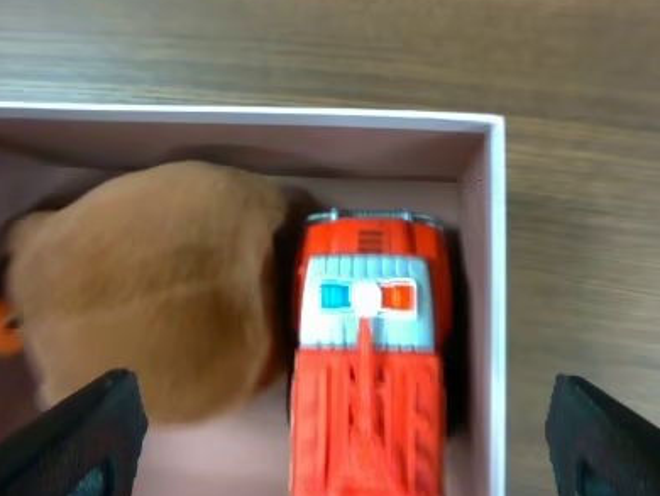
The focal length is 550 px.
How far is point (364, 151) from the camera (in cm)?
19.0
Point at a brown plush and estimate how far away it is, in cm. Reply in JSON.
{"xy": [139, 275], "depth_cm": 16.0}
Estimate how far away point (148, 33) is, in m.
0.266
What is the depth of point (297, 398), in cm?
16.7
